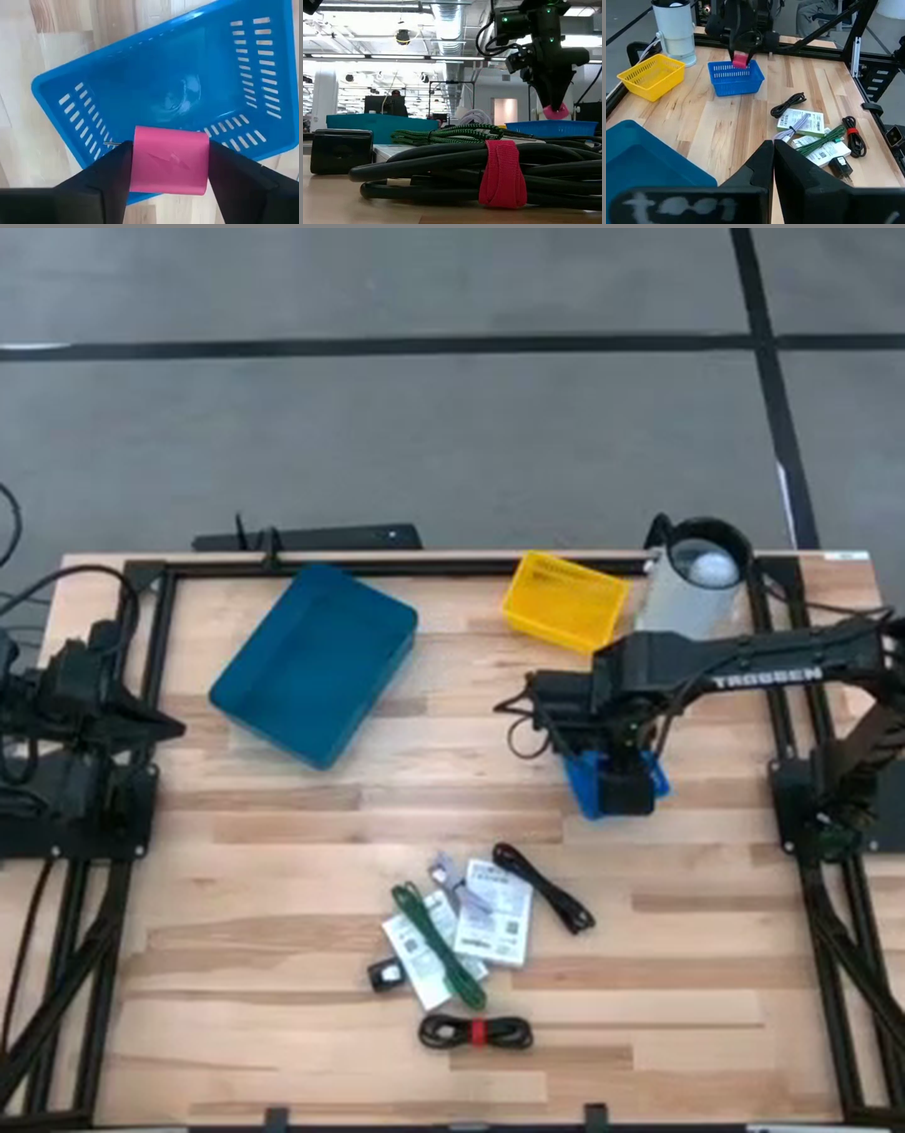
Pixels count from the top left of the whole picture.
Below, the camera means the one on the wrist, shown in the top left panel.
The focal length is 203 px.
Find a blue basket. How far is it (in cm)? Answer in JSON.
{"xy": [249, 131], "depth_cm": 17.0}
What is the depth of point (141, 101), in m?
0.183
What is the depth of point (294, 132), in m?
0.141
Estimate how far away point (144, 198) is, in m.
0.159
